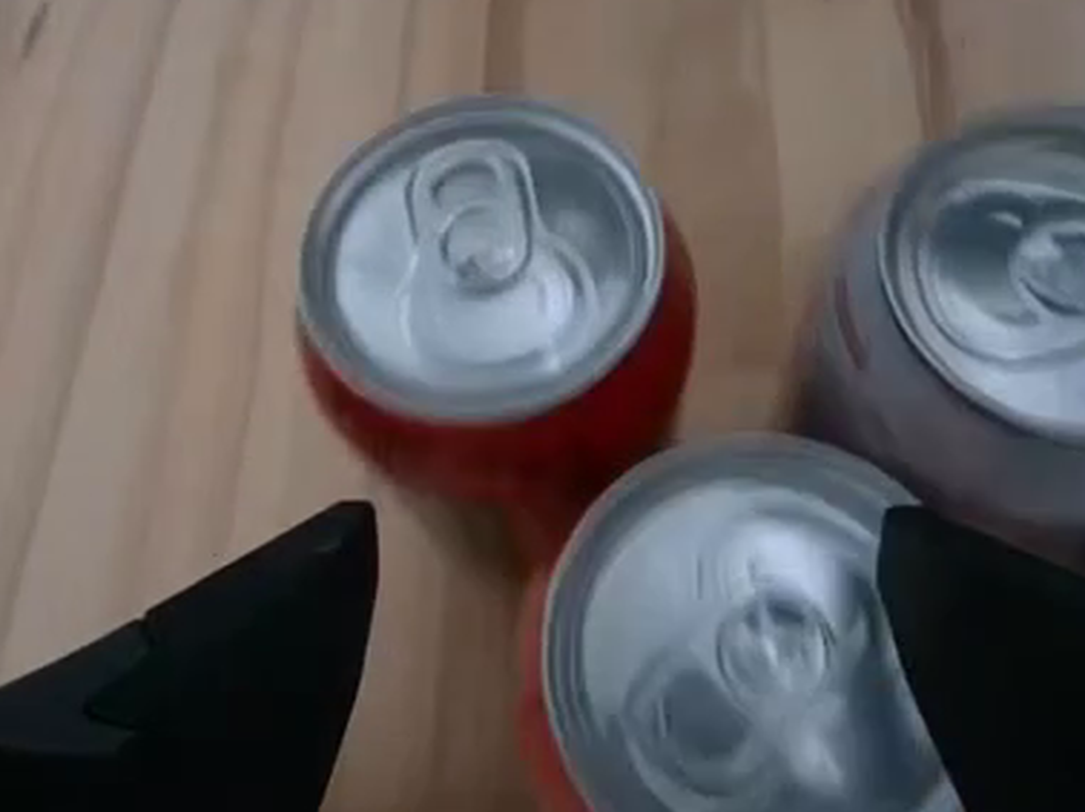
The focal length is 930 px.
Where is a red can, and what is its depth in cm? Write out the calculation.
Position in the image: (495, 256)
Endpoints: (359, 448), (635, 172)
Apparent span = sqrt((635 - 359)**2 + (448 - 172)**2) = 390 px
True span ~ 6.0 cm
Distance from the camera = focal length * true span / apparent span = 930 * 6.0 / 390 = 14.3 cm
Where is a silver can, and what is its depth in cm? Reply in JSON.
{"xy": [1054, 328], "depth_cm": 13.0}
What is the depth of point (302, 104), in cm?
30.9
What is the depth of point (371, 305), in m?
0.14
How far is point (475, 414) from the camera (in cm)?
13.1
